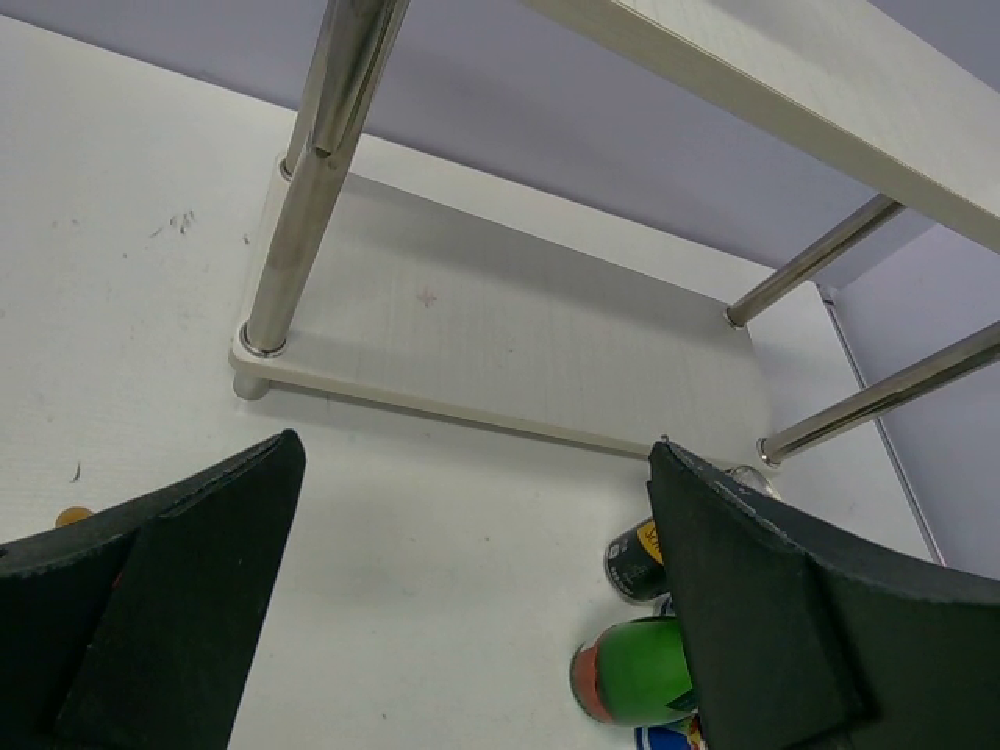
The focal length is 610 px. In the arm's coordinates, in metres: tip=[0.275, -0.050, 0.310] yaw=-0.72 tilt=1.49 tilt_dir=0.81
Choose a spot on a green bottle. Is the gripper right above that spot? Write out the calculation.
Green bottle: pixel (630, 678)
Going straight down, the gripper lands at: (268, 650)
Offset right in the picture ≈ 0.221 m
Offset up in the picture ≈ -0.007 m
Picture right, in the arm's axes = (cos(yaw), sin(yaw)) = (cos(-0.72), sin(-0.72)) = (0.752, -0.659)
Picture up, in the arm's axes = (-sin(yaw), cos(yaw)) = (0.659, 0.752)
Move = offset right × picture right + offset up × picture up = 0.221 × (0.752, -0.659) + (-0.007) × (0.659, 0.752) = (0.162, -0.151) m
Target = tip + move = (0.275, -0.050) + (0.162, -0.151) = (0.437, -0.201) m
Distance to move = √(0.162² + (-0.151)²) = 0.221 m
Lined up (within 0.02 m)? 0.221 ≥ 0.02, so no
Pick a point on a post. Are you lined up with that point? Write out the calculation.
Post: pixel (974, 352)
Going straight down, the gripper lands at: (268, 650)
Offset right in the picture ≈ 0.399 m
Offset up in the picture ≈ 0.192 m
Picture right, in the arm's axes = (cos(yaw), sin(yaw)) = (cos(-0.72), sin(-0.72)) = (0.752, -0.659)
Picture up, in the arm's axes = (-sin(yaw), cos(yaw)) = (0.659, 0.752)
Move = offset right × picture right + offset up × picture up = 0.399 × (0.752, -0.659) + 0.192 × (0.659, 0.752) = (0.427, -0.119) m
Target = tip + move = (0.275, -0.050) + (0.427, -0.119) = (0.702, -0.169) m
Distance to move = √(0.427² + (-0.119)²) = 0.443 m
Lined up (within 0.02 m)? 0.443 ≥ 0.02, so no
